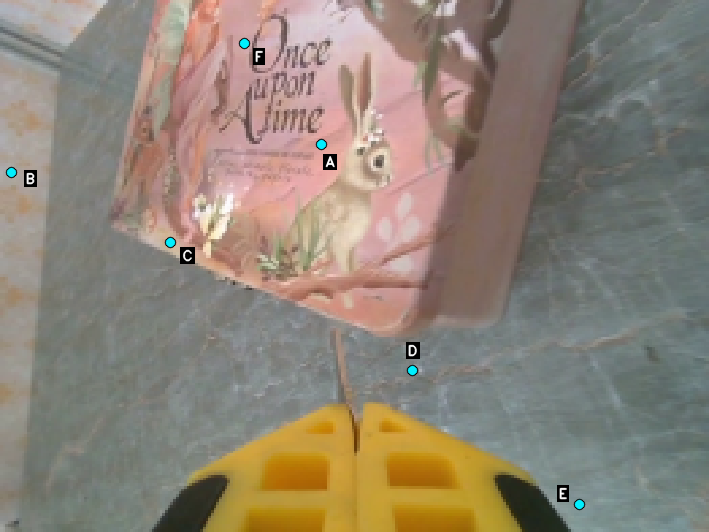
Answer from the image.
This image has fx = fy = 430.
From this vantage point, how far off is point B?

It's about 669 mm away.

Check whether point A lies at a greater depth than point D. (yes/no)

no

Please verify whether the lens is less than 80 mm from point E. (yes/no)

no

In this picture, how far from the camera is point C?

I'd estimate 235 mm.

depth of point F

That's 212 mm.

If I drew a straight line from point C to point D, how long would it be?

My estimate is 148 mm.

